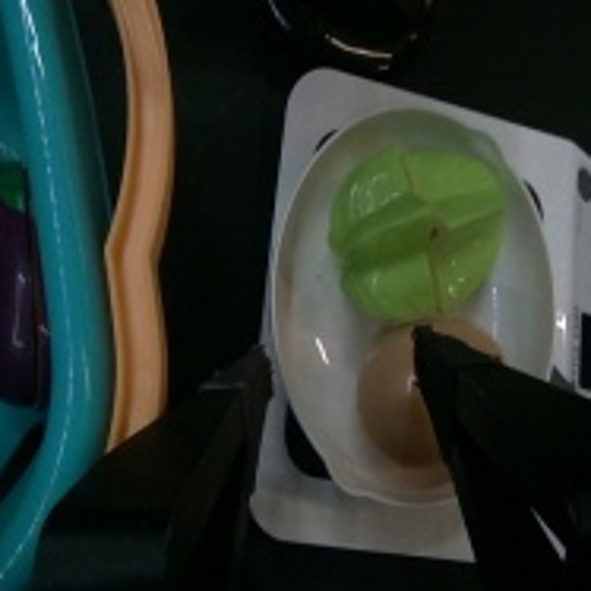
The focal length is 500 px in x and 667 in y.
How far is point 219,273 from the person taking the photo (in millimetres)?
249

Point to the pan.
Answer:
[323,317]

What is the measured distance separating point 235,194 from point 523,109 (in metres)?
0.18

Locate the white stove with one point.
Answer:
(570, 279)

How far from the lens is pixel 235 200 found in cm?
25.3

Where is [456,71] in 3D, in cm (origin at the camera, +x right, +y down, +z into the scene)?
(9.5, -9.9, 28.3)

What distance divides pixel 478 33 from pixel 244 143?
0.500ft

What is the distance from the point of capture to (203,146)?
0.25 metres

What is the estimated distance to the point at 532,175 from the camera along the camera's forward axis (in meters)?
0.24

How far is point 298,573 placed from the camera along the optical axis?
0.24 m

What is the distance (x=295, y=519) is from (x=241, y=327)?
0.07 meters

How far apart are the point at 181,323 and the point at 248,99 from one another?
93mm

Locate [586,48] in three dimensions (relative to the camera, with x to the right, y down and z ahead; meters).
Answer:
(0.186, -0.118, 0.299)

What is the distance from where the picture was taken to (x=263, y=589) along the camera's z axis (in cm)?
23.8

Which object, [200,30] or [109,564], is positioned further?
[200,30]

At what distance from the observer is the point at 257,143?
257 millimetres

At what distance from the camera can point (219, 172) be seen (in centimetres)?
25.3

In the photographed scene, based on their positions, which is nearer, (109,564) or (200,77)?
(109,564)
